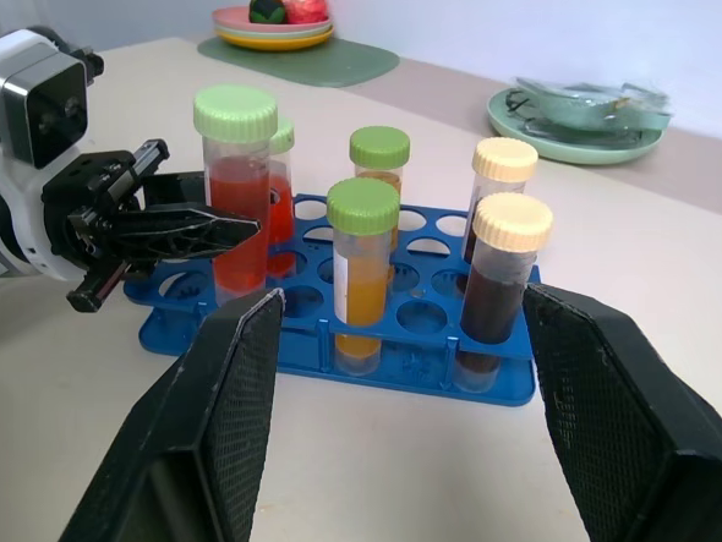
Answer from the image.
Looking at this photo, what's the depth of the point at (245, 327) in cm? Digits only. 7.8
Checking: how far is the yellow-orange tube at (361, 275) from my camera right now in cm? Digits only. 24.0
The yellow-orange tube at (361, 275) is how far from the point at (537, 144) in cm? Digits only. 34.9
Now find how far the point at (245, 327) is from the point at (404, 64). (Unit: cm) Digits only. 76.2
How far is the point at (404, 64) from where the picture was taken in cm? Digits only. 75.8
